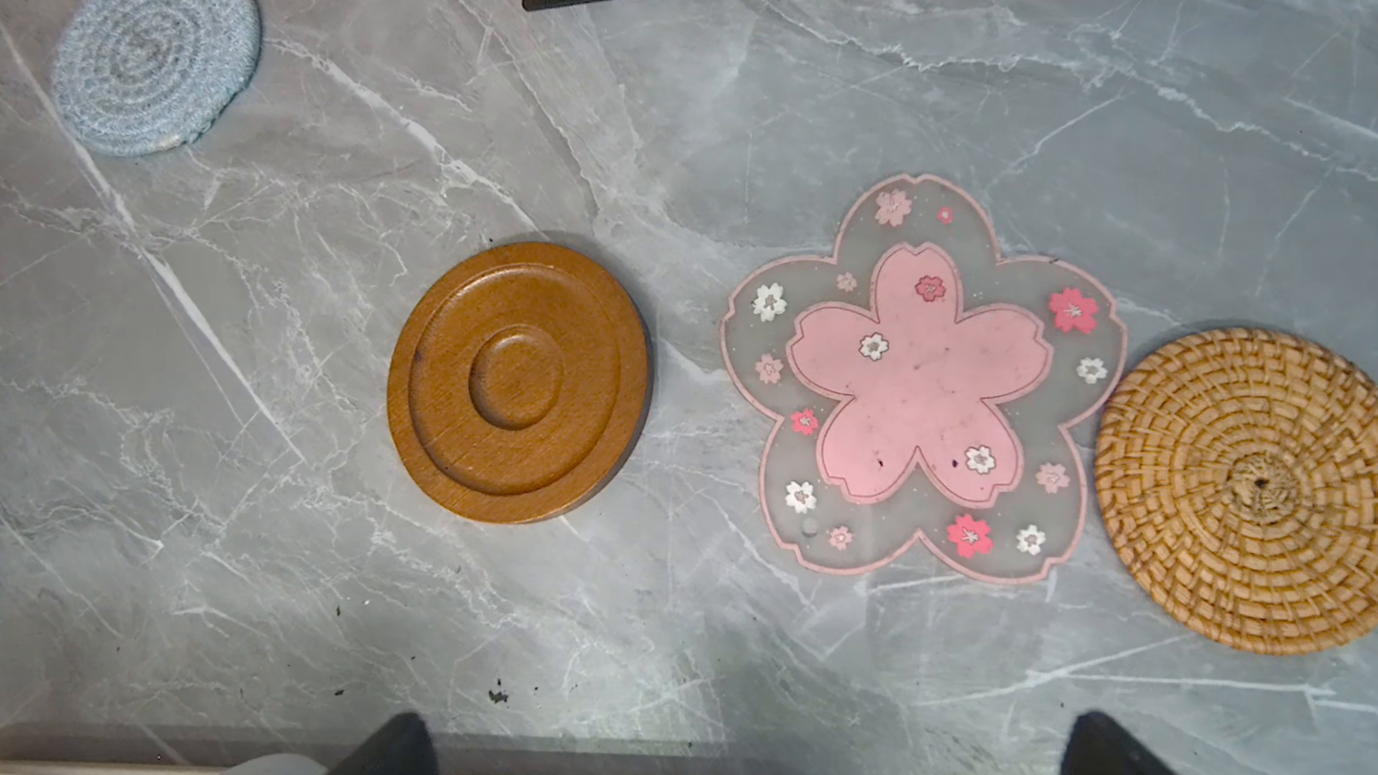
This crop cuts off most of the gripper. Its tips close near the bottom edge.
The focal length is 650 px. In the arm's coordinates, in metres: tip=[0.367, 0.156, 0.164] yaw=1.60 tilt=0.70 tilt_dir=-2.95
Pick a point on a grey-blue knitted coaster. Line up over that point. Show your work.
Grey-blue knitted coaster: pixel (159, 43)
Going straight down, the gripper lands at: (794, 618)
Offset right in the picture ~ -0.310 m
Offset up in the picture ~ 0.253 m
Picture right, in the arm's axes = (cos(yaw), sin(yaw)) = (cos(1.60), sin(1.60)) = (-0.029, 1.000)
Picture up, in the arm's axes = (-sin(yaw), cos(yaw)) = (-1.000, -0.029)
Move = offset right * picture right + offset up * picture up = -0.310 * (-0.029, 1.000) + 0.253 * (-1.000, -0.029) = (-0.244, -0.317) m
New position = tip + move = (0.367, 0.156) + (-0.244, -0.317) = (0.123, -0.161) m
Distance to move = sqrt((-0.244)**2 + (-0.317)**2) = 0.400 m
Lined up already (within 0.02 m)? 0.400 >= 0.02, so no
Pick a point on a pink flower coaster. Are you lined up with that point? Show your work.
Pink flower coaster: pixel (924, 358)
Going straight down, the gripper lands at: (794, 618)
Offset right in the picture ~ 0.054 m
Offset up in the picture ~ 0.091 m
Picture right, in the arm's axes = (cos(yaw), sin(yaw)) = (cos(1.60), sin(1.60)) = (-0.029, 1.000)
Picture up, in the arm's axes = (-sin(yaw), cos(yaw)) = (-1.000, -0.029)
Move = offset right * picture right + offset up * picture up = 0.054 * (-0.029, 1.000) + 0.091 * (-1.000, -0.029) = (-0.093, 0.051) m
New position = tip + move = (0.367, 0.156) + (-0.093, 0.051) = (0.274, 0.207) m
Distance to move = sqrt((-0.093)**2 + 0.051**2) = 0.106 m
Lined up (within 0.02 m)? 0.106 >= 0.02, so no
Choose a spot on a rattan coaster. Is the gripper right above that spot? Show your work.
Rattan coaster: pixel (1256, 465)
Going straight down, the gripper lands at: (794, 618)
Offset right in the picture ~ 0.167 m
Offset up in the picture ~ 0.050 m
Picture right, in the arm's axes = (cos(yaw), sin(yaw)) = (cos(1.60), sin(1.60)) = (-0.029, 1.000)
Picture up, in the arm's axes = (-sin(yaw), cos(yaw)) = (-1.000, -0.029)
Move = offset right * picture right + offset up * picture up = 0.167 * (-0.029, 1.000) + 0.050 * (-1.000, -0.029) = (-0.055, 0.166) m
New position = tip + move = (0.367, 0.156) + (-0.055, 0.166) = (0.312, 0.322) m
Distance to move = sqrt((-0.055)**2 + 0.166**2) = 0.175 m
Lined up (within 0.02 m)? 0.175 >= 0.02, so no
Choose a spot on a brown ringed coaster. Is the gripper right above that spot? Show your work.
Brown ringed coaster: pixel (516, 386)
Going straight down, the gripper lands at: (794, 618)
Offset right in the picture ~ -0.113 m
Offset up in the picture ~ 0.084 m
Picture right, in the arm's axes = (cos(yaw), sin(yaw)) = (cos(1.60), sin(1.60)) = (-0.029, 1.000)
Picture up, in the arm's axes = (-sin(yaw), cos(yaw)) = (-1.000, -0.029)
Move = offset right * picture right + offset up * picture up = -0.113 * (-0.029, 1.000) + 0.084 * (-1.000, -0.029) = (-0.081, -0.115) m
New position = tip + move = (0.367, 0.156) + (-0.081, -0.115) = (0.286, 0.041) m
Distance to move = sqrt((-0.081)**2 + (-0.115)**2) = 0.141 m
Lined up (within 0.02 m)? 0.141 >= 0.02, so no
